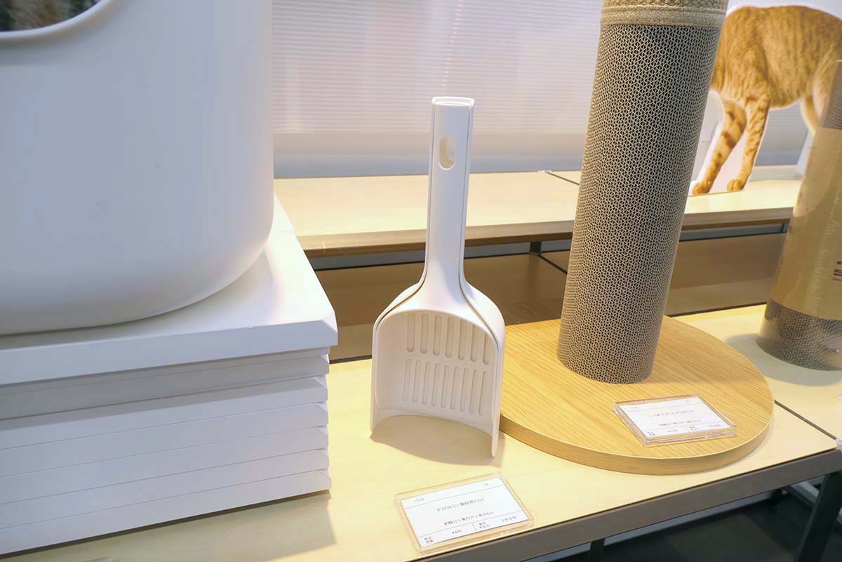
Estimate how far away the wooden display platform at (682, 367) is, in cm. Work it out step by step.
Edges: (501, 395), (773, 396)
Physical size: about 32.1 cm
Apparent size = sqrt((773 - 501)^2 + (396 - 395)^2) = 272 px
Focal length: about 560 px
Distance = focal length * physical size / apparent size = 560 * 32.1 / 272 = 66.1 cm
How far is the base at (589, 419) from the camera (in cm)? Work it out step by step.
Edges: (501, 395), (773, 395)
Physical size: about 32.1 cm
Apparent size = 773 - 501 = 272 px
Distance = focal length * physical size / apparent size = 560 * 32.1 / 272 = 66.1 cm
